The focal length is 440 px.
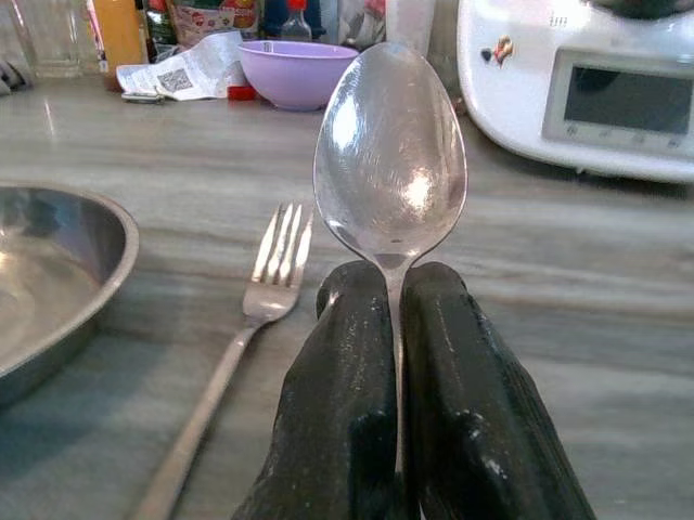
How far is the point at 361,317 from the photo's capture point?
0.239 ft

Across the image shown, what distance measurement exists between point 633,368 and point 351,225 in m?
0.138

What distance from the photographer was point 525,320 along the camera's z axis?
0.198 m

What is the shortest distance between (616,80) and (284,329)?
1.126 feet

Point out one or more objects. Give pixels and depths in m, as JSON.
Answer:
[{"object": "spoon", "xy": [390, 152], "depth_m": 0.121}]

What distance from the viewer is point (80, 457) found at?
12.7 centimetres

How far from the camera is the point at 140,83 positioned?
20.09 inches

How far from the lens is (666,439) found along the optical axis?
14.7 cm

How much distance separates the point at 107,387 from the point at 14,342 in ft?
0.137

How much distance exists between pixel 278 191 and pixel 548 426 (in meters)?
0.261

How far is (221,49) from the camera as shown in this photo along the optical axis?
53.5 centimetres

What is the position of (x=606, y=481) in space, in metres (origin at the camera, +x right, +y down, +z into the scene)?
(0.078, 0.070, 0.132)

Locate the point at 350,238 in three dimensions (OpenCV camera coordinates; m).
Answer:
(0.001, -0.004, 0.120)

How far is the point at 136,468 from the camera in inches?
4.92

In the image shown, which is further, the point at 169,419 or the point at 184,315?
the point at 184,315

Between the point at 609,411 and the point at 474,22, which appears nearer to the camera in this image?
the point at 609,411

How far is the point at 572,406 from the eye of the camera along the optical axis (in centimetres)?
15.6

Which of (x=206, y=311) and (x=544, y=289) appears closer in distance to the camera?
(x=206, y=311)
